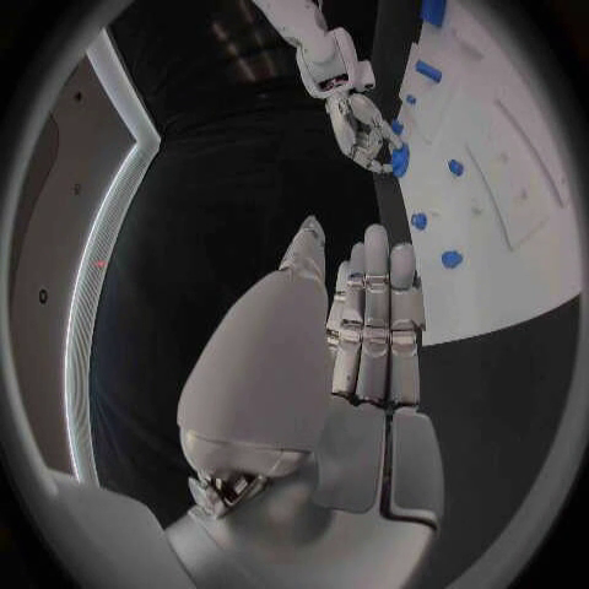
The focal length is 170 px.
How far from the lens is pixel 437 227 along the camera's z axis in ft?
0.611

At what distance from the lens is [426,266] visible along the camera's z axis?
0.711ft

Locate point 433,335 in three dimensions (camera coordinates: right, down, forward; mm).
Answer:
(199, 48, 196)

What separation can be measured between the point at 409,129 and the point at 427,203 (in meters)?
0.139

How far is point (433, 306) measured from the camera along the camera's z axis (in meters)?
0.199

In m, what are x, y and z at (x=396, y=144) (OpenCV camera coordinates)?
(0.208, -0.255, 0.262)

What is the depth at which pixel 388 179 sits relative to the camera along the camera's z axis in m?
0.357

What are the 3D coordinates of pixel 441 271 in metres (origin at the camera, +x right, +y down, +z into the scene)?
(0.200, -0.026, 0.183)

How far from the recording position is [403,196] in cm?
28.8

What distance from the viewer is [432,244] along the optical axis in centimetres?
20.0

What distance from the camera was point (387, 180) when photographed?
0.366 metres

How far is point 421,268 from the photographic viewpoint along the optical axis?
0.756ft

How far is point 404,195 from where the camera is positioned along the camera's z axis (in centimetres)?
27.9
